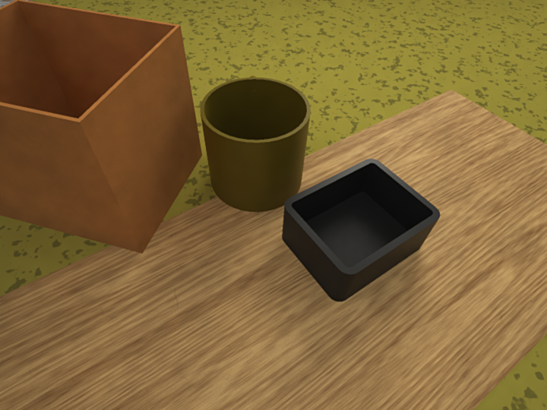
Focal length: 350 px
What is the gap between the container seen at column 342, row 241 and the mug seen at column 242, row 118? approx. 0.024 m
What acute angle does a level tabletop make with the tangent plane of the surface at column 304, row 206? approx. 90°
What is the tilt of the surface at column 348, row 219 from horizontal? approx. 0°
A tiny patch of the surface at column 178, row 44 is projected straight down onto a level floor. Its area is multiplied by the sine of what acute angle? approx. 0°
